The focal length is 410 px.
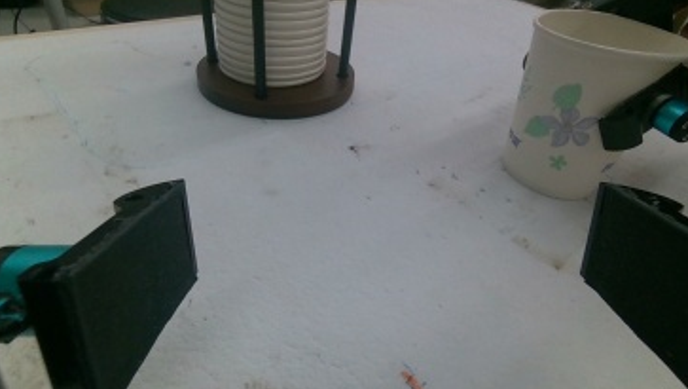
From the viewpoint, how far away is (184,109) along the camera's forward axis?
245 millimetres

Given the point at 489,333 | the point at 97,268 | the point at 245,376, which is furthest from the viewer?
the point at 489,333

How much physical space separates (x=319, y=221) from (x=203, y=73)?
14.6cm

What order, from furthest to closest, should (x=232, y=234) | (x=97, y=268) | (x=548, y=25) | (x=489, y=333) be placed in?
(x=548, y=25), (x=232, y=234), (x=489, y=333), (x=97, y=268)

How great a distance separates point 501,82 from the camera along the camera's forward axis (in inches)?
13.61

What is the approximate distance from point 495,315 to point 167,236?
11.8cm

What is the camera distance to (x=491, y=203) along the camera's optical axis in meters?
0.21

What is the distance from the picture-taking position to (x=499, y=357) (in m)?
0.14

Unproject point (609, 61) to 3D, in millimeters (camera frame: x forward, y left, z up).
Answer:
(169, -112, 56)

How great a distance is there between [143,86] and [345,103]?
0.430 feet

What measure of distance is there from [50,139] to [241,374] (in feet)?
0.54

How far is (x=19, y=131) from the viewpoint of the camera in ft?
0.68

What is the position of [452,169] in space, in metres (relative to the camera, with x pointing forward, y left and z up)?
(0.227, -0.060, 0.014)

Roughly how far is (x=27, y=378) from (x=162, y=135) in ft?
0.46

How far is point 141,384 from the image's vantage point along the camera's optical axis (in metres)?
0.12

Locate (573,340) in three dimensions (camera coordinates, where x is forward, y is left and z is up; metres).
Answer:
(0.146, -0.083, -0.052)

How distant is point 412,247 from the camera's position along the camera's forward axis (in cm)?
17.4

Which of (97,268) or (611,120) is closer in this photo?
(97,268)

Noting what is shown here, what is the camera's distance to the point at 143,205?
0.267 feet

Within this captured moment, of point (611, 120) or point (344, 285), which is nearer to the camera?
point (344, 285)

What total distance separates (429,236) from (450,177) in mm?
52

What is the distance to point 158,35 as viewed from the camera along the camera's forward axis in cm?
34.0

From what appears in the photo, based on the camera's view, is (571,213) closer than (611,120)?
No
